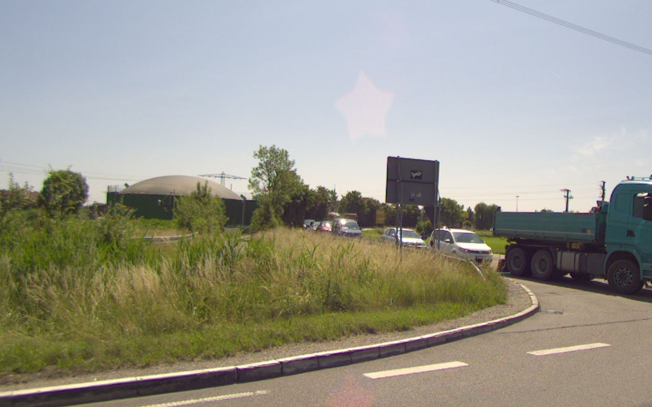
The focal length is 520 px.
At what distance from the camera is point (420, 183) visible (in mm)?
18756

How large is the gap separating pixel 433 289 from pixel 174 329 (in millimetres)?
6020

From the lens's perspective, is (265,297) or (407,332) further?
(265,297)

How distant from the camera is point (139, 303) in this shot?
7746 mm

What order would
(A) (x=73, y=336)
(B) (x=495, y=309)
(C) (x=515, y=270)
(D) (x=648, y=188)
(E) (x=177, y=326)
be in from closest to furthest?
(A) (x=73, y=336), (E) (x=177, y=326), (B) (x=495, y=309), (D) (x=648, y=188), (C) (x=515, y=270)

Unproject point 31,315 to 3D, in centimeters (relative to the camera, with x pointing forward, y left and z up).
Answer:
(771, 416, -154)

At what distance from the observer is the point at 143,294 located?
25.5 ft

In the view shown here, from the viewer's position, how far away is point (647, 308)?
11.3m

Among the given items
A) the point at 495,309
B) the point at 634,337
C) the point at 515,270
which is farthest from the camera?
the point at 515,270

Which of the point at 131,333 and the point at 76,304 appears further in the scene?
the point at 76,304

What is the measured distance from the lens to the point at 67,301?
7850 mm

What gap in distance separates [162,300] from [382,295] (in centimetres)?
437

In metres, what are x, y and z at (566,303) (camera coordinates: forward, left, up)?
(11.76, -5.78, -2.30)

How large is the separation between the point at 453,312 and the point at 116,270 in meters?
5.87

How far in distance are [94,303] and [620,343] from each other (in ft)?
25.0

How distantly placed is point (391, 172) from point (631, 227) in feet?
26.2

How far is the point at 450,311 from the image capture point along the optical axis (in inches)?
374

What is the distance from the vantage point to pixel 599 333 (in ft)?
26.7

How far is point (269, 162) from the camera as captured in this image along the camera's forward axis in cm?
6845

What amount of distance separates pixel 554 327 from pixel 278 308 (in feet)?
16.3

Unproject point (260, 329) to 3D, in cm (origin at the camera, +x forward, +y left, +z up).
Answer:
(691, 86, -161)

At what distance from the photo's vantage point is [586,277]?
17.9m

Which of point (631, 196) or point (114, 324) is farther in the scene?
point (631, 196)
